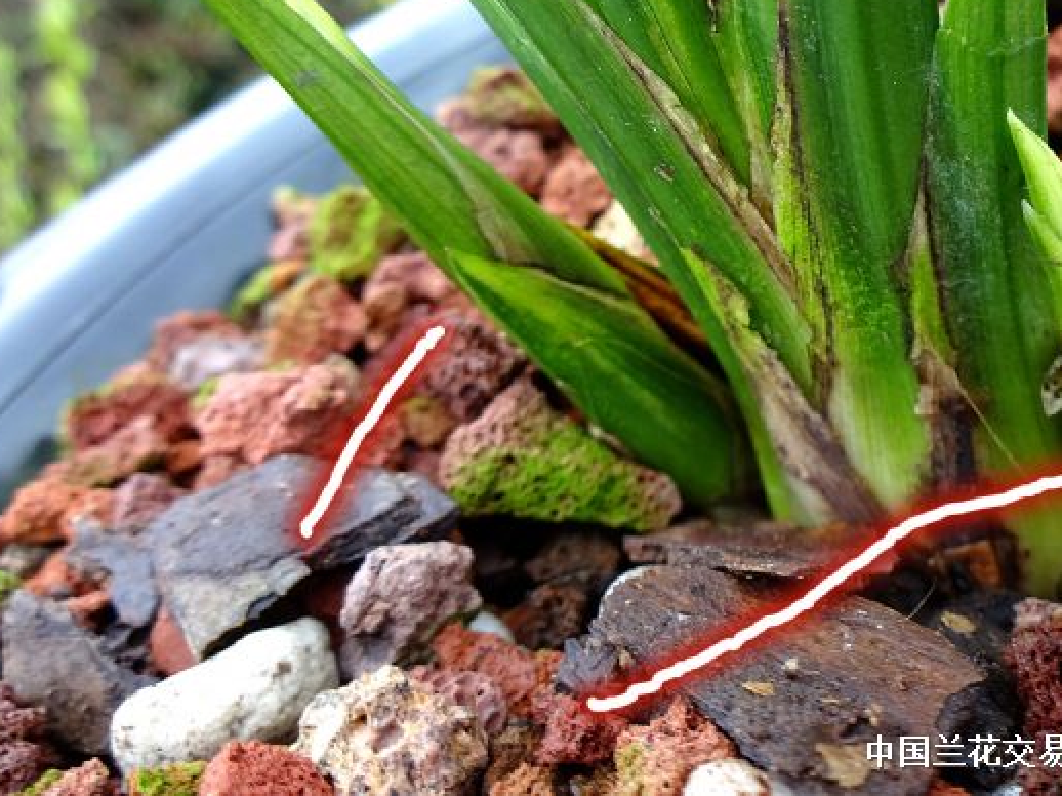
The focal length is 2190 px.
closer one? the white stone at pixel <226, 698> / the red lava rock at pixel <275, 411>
The white stone is in front.
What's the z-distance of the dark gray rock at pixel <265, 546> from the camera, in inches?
I'd estimate 7.1 in.
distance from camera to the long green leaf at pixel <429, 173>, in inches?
About 6.9 in from the camera.
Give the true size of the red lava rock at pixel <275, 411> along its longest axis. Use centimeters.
About 1.4 cm, I think.
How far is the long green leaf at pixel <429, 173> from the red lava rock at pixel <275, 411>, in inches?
My estimate is 1.3 in.
